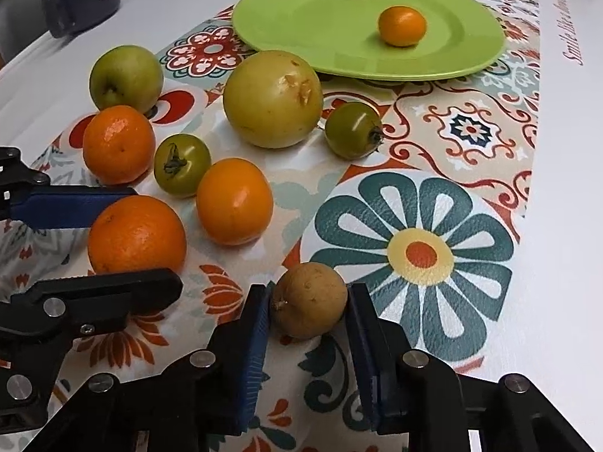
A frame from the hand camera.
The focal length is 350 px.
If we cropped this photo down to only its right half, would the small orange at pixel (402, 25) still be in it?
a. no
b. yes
b
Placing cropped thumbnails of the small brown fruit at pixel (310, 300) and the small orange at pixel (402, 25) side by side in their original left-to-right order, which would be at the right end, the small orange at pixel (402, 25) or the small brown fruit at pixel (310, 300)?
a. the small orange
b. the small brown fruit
a
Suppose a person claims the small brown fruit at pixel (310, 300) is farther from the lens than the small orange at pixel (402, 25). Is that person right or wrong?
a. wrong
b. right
a
